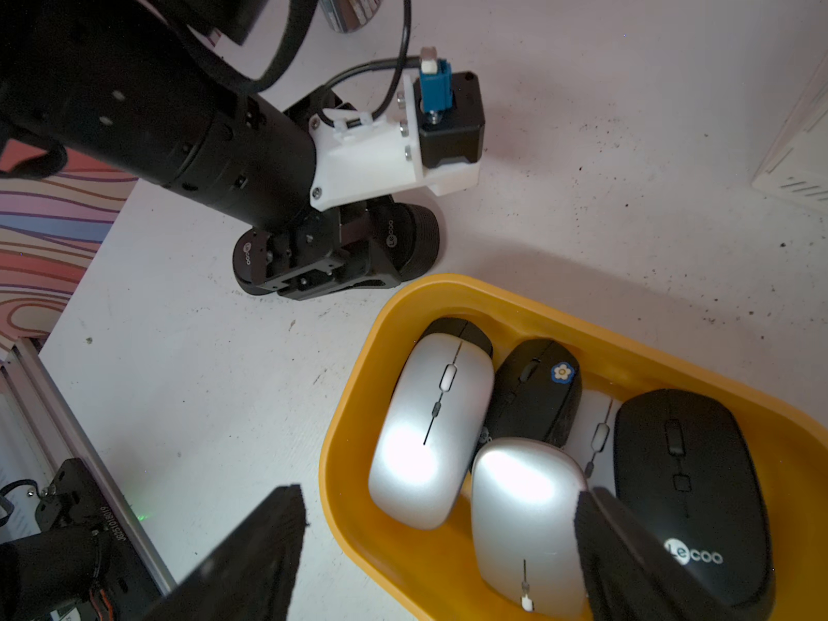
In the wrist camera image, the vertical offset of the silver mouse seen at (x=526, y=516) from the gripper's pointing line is 0.073 m down.
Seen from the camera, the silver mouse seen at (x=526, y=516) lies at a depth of 0.171 m.
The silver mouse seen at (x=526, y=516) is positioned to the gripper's right.
